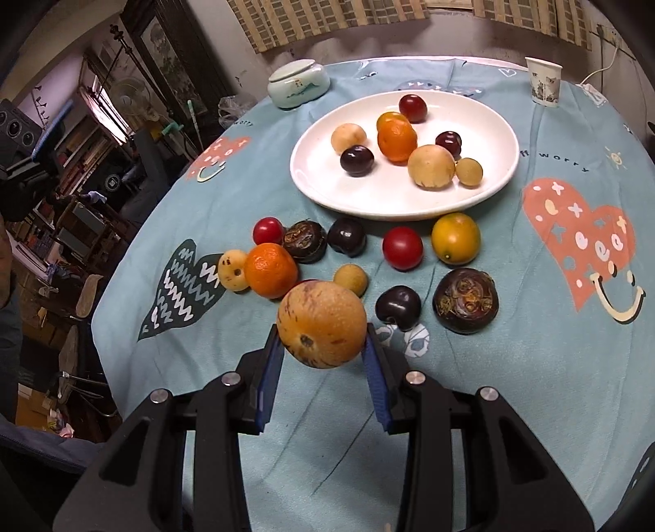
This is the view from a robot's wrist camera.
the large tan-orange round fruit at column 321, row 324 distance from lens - 99 mm
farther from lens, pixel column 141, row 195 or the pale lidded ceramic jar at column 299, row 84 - pixel column 141, row 195
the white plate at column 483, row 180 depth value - 189 mm
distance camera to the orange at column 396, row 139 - 217 mm
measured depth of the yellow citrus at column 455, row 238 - 154 mm
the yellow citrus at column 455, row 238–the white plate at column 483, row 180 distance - 91 mm
